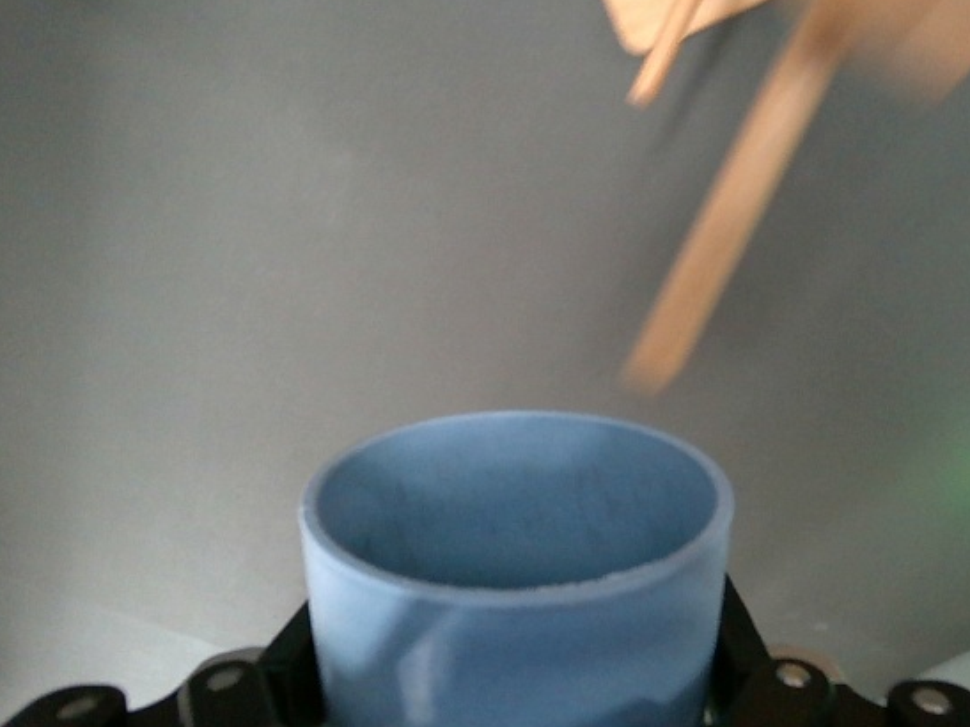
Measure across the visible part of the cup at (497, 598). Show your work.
True size ≈ 6.5 cm
Endpoints: (309, 598), (720, 598)
Size in the image = 720 - 309 = 411 px
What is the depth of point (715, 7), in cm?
39.1
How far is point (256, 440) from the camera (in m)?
0.682
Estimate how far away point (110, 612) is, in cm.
94.6
